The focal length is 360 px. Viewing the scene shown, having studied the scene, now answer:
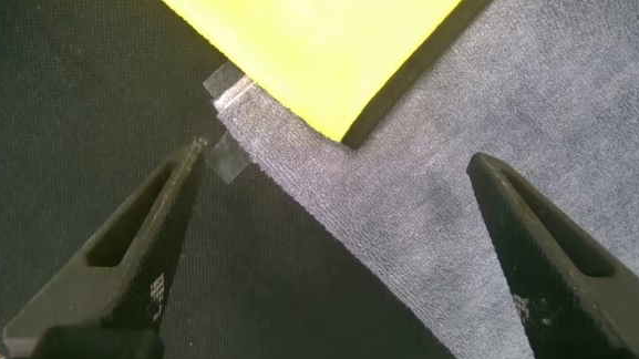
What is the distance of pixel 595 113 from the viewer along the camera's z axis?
0.592ft

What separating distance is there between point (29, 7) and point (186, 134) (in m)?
0.091

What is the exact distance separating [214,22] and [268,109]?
44mm

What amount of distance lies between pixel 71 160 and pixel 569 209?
25.8 cm

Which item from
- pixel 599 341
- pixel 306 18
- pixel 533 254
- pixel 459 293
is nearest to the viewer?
pixel 599 341

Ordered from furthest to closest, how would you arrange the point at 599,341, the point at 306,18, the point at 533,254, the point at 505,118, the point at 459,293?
the point at 459,293 → the point at 505,118 → the point at 306,18 → the point at 533,254 → the point at 599,341

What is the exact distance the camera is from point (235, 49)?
15.7 cm

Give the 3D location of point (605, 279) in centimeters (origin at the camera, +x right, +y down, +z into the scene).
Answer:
(6.0, 2.1, 7.7)

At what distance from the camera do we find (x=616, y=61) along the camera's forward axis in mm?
174

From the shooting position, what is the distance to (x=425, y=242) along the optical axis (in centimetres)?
19.0

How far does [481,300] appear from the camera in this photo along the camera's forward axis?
0.661 feet

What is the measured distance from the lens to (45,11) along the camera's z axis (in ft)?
0.527

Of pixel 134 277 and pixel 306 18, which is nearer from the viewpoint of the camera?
pixel 134 277

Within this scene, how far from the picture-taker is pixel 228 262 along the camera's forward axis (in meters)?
0.193

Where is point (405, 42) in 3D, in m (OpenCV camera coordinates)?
(0.038, -0.060, 0.158)

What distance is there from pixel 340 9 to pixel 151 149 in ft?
0.369

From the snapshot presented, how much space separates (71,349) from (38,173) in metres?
0.158

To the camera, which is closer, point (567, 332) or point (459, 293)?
point (567, 332)

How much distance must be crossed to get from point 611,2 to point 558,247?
149 mm

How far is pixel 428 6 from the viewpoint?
15.6cm

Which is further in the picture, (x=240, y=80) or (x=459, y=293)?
(x=459, y=293)

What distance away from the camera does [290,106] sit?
165 millimetres

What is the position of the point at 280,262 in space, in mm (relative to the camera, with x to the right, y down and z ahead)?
(-21, 45, 194)
